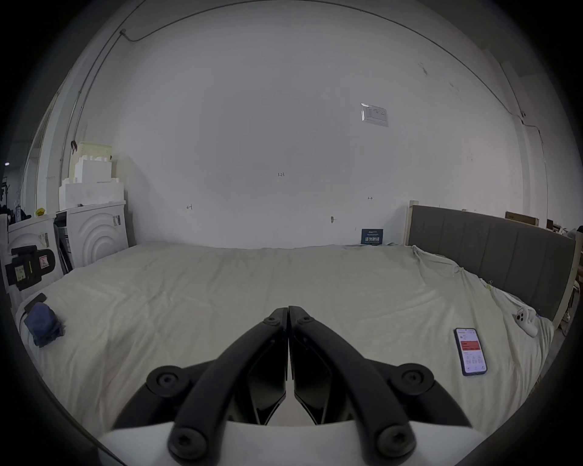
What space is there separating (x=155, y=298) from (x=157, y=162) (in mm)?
1093

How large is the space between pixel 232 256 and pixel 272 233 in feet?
1.077

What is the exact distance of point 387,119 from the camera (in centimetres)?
98.6

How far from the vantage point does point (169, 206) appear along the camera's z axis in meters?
1.046

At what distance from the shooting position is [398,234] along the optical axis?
1162 mm

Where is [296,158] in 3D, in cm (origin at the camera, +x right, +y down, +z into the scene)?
(3.1, -47.4, 103.0)

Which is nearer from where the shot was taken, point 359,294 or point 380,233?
point 359,294

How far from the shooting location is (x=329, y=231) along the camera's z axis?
3.713 ft

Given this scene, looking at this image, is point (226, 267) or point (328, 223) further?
point (328, 223)

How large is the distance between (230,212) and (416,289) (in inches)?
42.57

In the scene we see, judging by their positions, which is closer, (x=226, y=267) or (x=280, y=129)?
(x=226, y=267)

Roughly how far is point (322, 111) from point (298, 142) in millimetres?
292

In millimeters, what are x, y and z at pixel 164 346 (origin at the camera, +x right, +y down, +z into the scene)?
(-285, 251, 261)

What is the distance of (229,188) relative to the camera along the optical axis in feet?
3.437

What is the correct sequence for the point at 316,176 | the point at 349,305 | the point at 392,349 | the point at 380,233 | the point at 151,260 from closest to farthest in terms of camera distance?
1. the point at 392,349
2. the point at 349,305
3. the point at 151,260
4. the point at 316,176
5. the point at 380,233

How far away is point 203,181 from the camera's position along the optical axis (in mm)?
1029

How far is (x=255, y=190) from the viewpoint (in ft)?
3.478

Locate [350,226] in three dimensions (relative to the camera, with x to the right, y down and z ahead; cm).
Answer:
(39.9, -4.8, 113.3)

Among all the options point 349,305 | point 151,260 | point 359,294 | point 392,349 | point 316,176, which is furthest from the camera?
point 316,176

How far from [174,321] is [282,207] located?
87.7cm

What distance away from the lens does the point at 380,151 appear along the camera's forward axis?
103.7 centimetres

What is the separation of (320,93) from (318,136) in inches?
13.97

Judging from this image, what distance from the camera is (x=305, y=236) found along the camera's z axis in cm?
113.0
